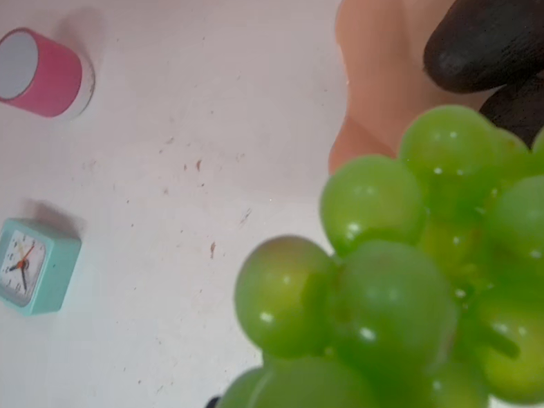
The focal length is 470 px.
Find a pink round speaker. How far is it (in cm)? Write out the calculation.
Location: (42, 79)
Endpoints: (25, 109), (56, 42)
Size in pixels = √((56 − 25)² + (109 − 42)²) = 74 px
Real size ≈ 6.0 cm
Depth = focal length × real size ÷ size in pixels = 470 × 6.0 ÷ 74 = 38.1 cm
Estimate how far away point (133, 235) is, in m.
0.385
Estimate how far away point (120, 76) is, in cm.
42.2
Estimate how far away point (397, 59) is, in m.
0.302
